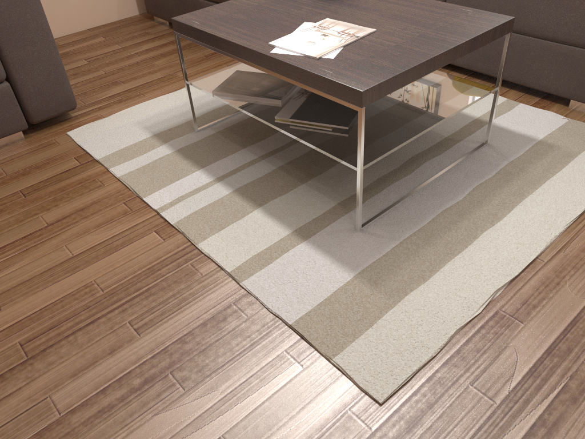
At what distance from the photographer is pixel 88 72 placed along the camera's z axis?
10.6ft

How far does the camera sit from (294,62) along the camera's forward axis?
5.63 feet

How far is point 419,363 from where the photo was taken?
1.41m

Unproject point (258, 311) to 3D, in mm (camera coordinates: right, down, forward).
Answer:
(-107, 292, 1602)

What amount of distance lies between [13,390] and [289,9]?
5.75 ft

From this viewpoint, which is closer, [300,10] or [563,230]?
[563,230]

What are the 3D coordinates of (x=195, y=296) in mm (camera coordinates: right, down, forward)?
(-321, 255, 1669)

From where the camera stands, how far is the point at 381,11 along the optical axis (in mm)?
2081

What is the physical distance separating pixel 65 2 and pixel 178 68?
1.29 m

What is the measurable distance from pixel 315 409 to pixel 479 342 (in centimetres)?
52

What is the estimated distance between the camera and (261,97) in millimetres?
2150

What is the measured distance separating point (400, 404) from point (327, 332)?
0.30m

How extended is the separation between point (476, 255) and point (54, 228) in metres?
1.59

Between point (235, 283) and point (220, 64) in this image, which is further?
point (220, 64)

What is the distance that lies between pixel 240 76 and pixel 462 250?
1.27 meters

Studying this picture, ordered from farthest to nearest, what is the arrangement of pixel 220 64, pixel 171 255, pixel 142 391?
pixel 220 64
pixel 171 255
pixel 142 391

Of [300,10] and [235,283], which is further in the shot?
[300,10]

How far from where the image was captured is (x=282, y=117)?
2.01m

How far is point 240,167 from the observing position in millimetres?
2244

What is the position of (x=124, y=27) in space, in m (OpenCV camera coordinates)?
(-1.30, -1.49, 3.92)

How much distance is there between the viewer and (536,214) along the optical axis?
1.87 meters

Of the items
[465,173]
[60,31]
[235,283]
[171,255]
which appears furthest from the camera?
[60,31]

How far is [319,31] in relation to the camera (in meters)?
1.92
